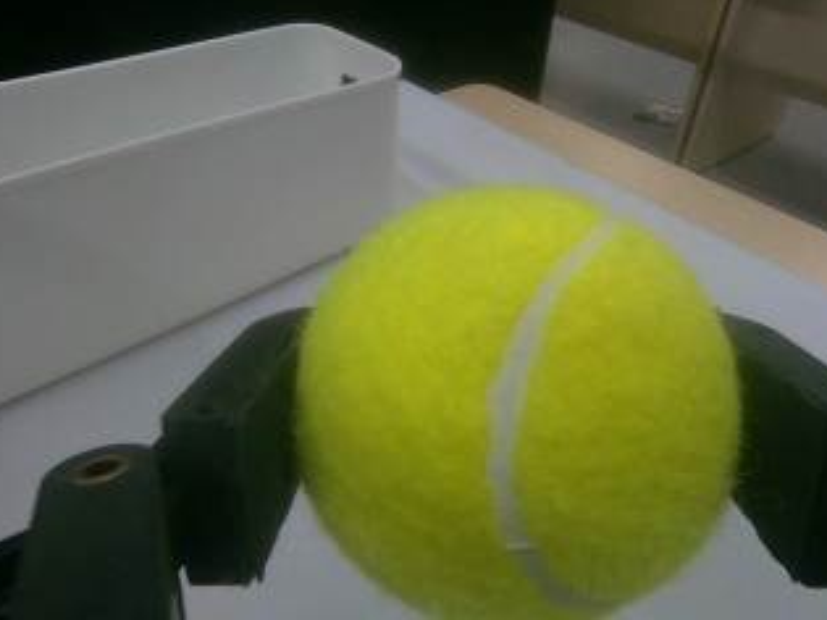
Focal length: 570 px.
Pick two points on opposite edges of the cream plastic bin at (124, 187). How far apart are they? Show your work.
Actual size ~ 13.1 cm
Edges: (110, 63), (163, 328)
Size in the image = sqrt((163 - 110)**2 + (328 - 63)**2) = 270 px
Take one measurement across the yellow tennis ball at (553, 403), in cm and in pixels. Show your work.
Actual size ~ 5.9 cm
Edges: (300, 403), (739, 403)
Size in the image = 739 - 300 = 439 px
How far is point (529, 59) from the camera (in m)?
1.332
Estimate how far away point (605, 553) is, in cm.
7.0
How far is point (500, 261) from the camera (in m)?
0.070
